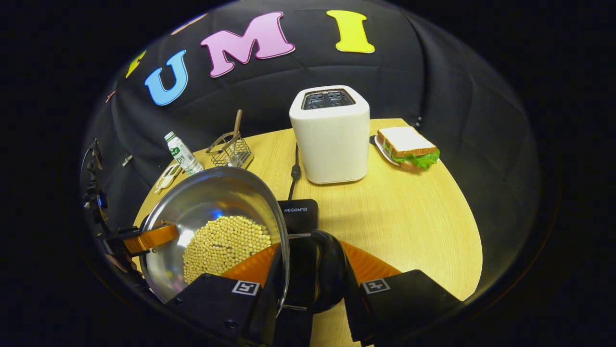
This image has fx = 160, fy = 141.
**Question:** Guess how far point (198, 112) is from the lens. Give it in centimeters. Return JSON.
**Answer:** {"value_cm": 52.1}

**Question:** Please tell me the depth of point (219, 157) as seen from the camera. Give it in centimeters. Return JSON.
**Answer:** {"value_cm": 36.3}

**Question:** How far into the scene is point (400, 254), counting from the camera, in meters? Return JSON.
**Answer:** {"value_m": 0.165}

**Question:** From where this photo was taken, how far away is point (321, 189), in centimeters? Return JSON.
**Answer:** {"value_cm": 29.1}

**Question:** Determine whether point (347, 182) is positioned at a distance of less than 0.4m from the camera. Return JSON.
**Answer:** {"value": true}

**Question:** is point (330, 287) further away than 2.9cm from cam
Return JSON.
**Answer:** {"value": true}

